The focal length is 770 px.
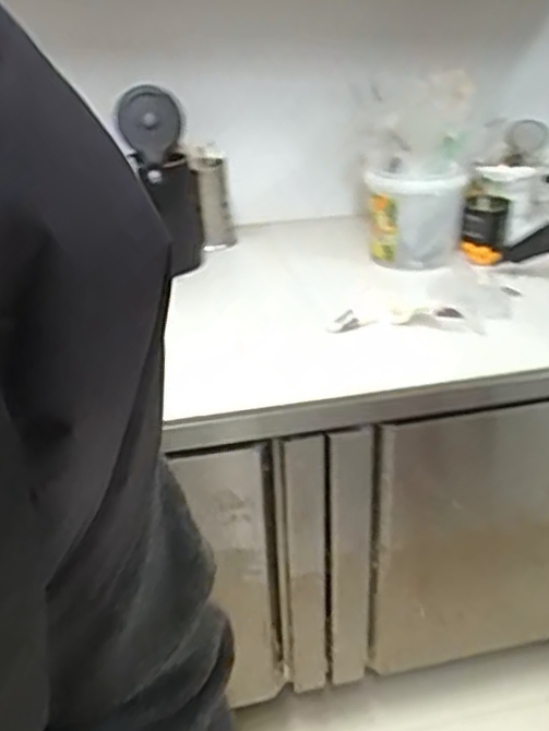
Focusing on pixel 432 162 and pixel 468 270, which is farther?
pixel 432 162

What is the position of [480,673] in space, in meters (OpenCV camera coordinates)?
(0.414, 0.620, 1.501)

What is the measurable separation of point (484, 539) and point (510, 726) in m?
0.403

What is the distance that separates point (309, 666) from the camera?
1.391m

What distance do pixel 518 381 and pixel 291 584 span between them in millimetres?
496

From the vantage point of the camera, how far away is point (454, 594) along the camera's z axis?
1.390 meters

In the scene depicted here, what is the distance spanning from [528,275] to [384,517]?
0.558 m

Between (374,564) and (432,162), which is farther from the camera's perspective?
(432,162)

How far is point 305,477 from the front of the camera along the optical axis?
1.180 metres

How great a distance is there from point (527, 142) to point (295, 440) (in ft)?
3.804

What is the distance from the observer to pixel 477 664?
1.507m

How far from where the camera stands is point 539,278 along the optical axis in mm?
1453

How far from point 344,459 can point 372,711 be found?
0.647 meters

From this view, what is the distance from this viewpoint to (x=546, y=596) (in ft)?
4.935

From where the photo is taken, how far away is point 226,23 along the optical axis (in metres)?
1.308

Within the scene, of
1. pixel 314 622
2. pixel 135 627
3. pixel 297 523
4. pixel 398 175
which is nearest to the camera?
pixel 135 627

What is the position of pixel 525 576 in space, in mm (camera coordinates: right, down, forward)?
(482, 406, 1436)

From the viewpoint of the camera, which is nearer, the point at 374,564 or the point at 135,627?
the point at 135,627

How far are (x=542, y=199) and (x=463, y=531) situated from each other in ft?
3.057

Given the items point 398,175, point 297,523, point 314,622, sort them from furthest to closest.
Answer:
point 398,175
point 314,622
point 297,523

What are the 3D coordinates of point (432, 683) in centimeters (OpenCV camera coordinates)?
(32.1, 64.6, 152.1)

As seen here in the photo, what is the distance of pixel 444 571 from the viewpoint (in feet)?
4.533

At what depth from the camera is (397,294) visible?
137.2cm
